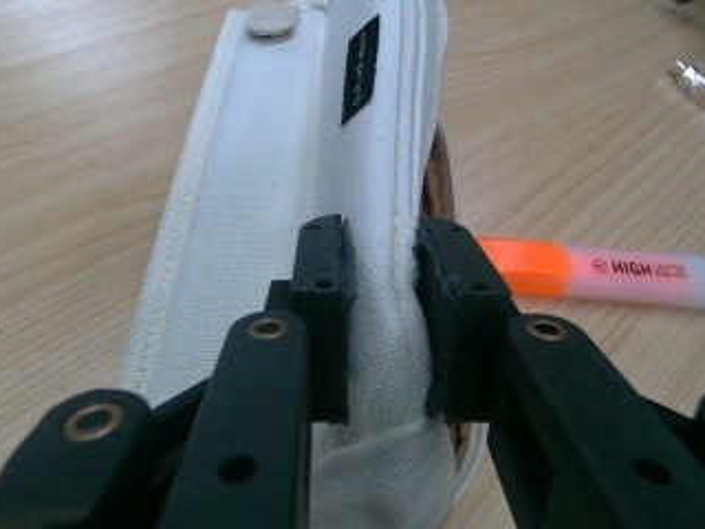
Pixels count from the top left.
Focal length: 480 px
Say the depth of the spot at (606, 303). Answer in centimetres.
approximately 21.7 centimetres

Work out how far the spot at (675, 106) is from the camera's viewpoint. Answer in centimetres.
approximately 30.8 centimetres

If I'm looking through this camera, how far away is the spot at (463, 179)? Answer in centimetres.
approximately 24.1 centimetres

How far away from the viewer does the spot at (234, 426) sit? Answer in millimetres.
approximately 57 millimetres

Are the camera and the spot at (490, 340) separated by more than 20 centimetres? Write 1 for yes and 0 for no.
0

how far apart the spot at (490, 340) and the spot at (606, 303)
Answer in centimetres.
approximately 16.3 centimetres

